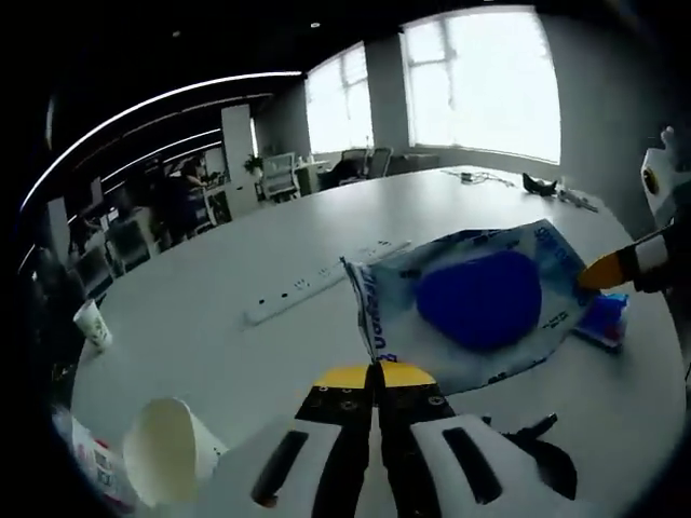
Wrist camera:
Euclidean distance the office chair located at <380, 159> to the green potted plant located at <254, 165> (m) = 2.042
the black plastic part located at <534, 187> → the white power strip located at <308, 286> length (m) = 1.018
